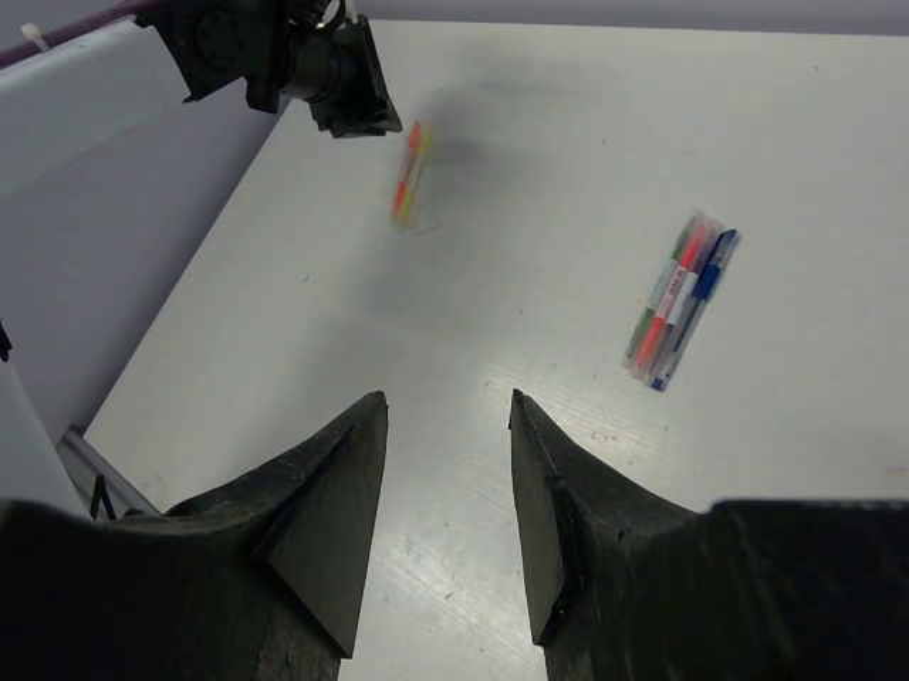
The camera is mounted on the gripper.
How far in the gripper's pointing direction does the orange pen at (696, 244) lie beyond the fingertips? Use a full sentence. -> The along-axis distance from the fingertips to the orange pen at (696, 244) works out to 28.6 centimetres.
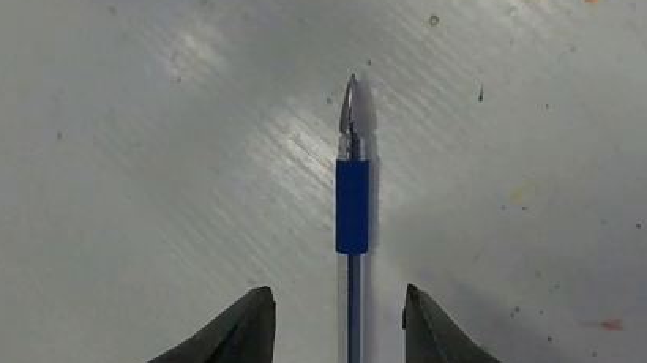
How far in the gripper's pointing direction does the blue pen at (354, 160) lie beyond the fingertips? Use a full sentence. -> The along-axis distance from the fingertips to the blue pen at (354, 160) works out to 5.7 centimetres.
